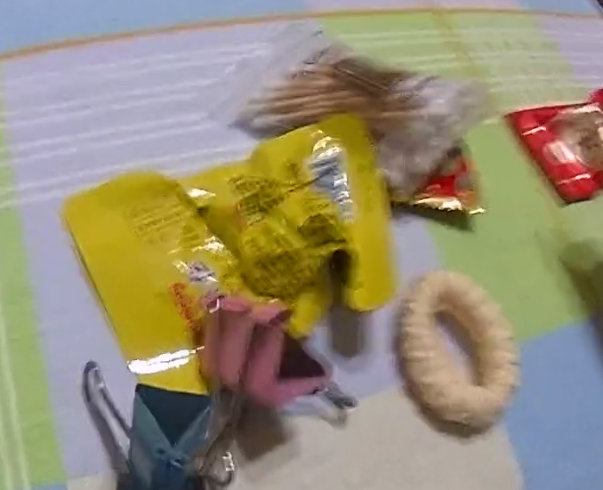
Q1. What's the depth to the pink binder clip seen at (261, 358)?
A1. 16.2 cm.

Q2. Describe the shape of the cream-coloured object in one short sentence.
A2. It is an oval ring with a hole in the middle.

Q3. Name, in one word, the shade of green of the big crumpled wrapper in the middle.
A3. Yellow

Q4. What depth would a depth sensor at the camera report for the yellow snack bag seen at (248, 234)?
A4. 20.8 cm.

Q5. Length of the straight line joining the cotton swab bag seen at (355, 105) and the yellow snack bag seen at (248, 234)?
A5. 6.4 cm.

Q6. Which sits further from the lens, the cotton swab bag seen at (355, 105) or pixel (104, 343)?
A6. The cotton swab bag seen at (355, 105).

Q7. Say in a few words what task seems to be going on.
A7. Possibly sorting or tidying small items

